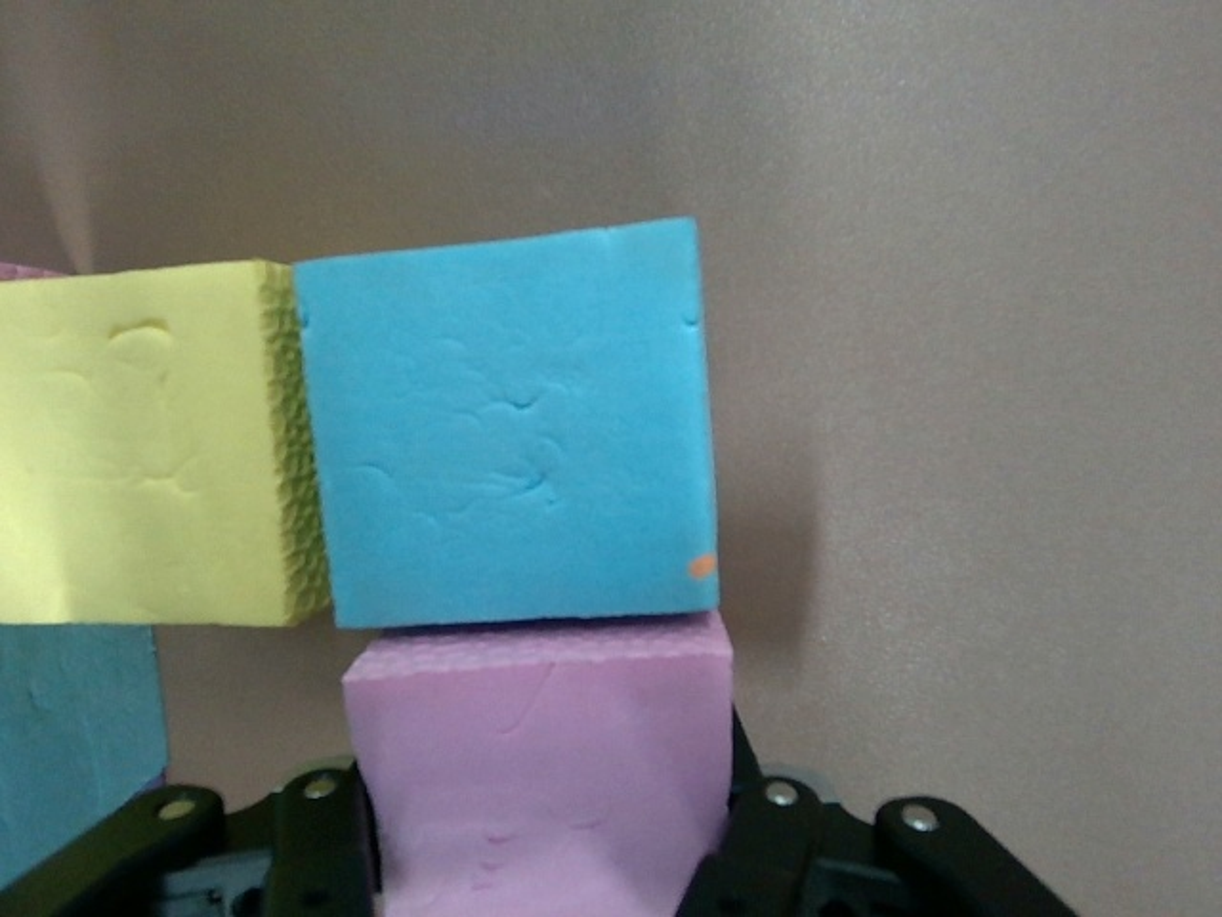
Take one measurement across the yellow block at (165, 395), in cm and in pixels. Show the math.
Physical size ≈ 5.7 cm
Opposite edges: (165, 270), (165, 623)
Size in pixels = 623 - 270 = 353 px
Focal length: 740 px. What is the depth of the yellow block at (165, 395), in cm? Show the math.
Distance = focal length × physical size / size in pixels = 740 × 5.7 / 353 = 11.9 cm
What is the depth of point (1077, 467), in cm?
15.7
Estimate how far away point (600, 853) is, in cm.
12.0
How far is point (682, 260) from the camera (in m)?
0.103
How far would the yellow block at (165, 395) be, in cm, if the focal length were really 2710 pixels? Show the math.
Distance = focal length × physical size / size in pixels = 2710 × 5.7 / 353 = 43.8 cm
